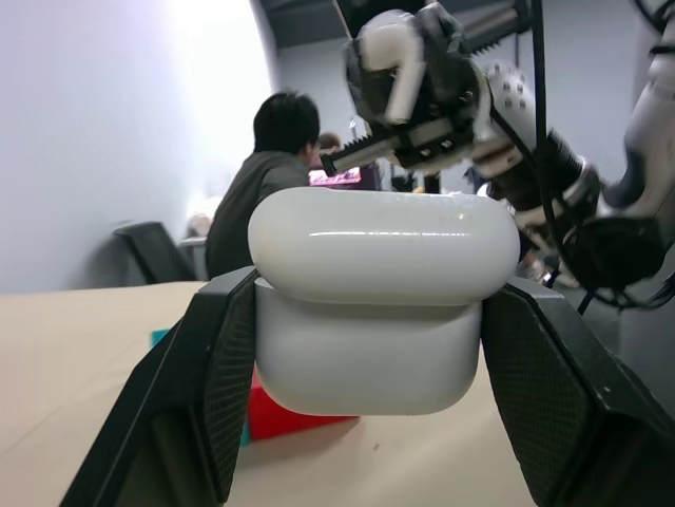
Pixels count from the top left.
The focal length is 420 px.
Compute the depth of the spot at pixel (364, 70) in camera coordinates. 193 mm or so.
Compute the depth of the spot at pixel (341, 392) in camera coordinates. 87 mm or so.
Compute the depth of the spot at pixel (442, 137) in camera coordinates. 223 mm or so.
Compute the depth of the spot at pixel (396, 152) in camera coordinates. 231 mm or so.
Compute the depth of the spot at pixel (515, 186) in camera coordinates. 334 mm or so.
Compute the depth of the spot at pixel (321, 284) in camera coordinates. 78 mm or so.
